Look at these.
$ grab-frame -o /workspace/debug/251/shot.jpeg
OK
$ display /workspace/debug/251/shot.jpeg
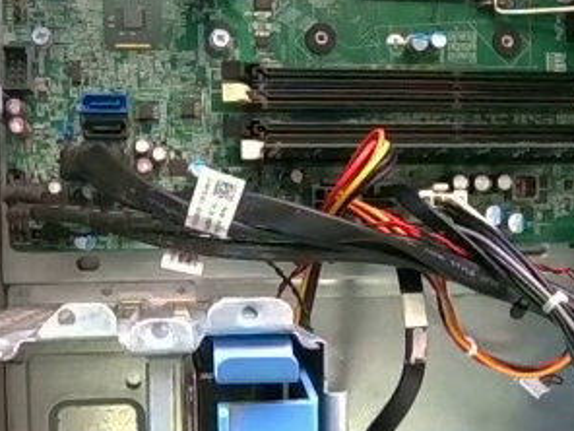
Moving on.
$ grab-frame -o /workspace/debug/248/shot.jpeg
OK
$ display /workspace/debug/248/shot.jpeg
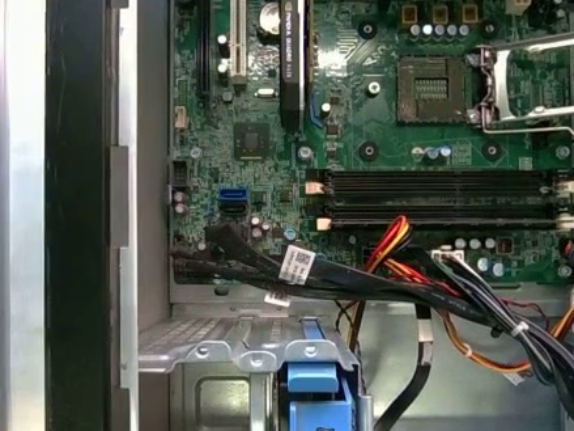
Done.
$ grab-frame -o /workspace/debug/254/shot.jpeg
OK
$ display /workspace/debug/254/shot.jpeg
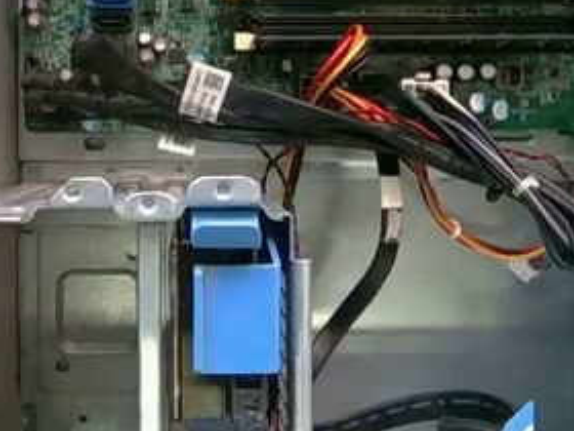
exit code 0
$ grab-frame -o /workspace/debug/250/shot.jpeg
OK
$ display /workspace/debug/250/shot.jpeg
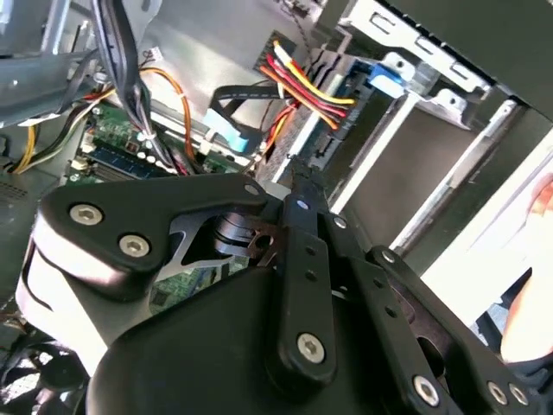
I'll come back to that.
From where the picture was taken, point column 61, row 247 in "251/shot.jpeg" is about 29 centimeters away.
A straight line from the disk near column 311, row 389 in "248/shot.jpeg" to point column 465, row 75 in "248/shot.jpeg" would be 23 centimeters long.
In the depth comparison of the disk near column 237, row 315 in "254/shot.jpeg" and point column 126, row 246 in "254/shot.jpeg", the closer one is the disk near column 237, row 315 in "254/shot.jpeg".
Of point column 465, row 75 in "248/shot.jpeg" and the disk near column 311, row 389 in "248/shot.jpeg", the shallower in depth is the disk near column 311, row 389 in "248/shot.jpeg".
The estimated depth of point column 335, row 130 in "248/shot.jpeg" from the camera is 32 centimeters.
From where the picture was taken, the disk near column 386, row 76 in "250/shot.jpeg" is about 17 centimeters away.
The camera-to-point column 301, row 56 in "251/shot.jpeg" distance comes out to 30 centimeters.
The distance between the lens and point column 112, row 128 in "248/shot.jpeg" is 16 centimeters.
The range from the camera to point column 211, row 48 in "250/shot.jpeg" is 30 centimeters.
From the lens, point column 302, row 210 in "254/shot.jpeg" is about 36 centimeters away.
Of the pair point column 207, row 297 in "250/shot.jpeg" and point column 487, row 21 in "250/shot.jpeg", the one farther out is point column 487, row 21 in "250/shot.jpeg".
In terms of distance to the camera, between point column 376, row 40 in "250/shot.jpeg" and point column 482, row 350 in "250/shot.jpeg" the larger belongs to point column 376, row 40 in "250/shot.jpeg".
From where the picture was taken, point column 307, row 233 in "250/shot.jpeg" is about 10 centimeters away.
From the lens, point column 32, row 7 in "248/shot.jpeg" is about 34 centimeters away.
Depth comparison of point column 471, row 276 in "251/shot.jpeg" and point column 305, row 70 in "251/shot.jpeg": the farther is point column 305, row 70 in "251/shot.jpeg".
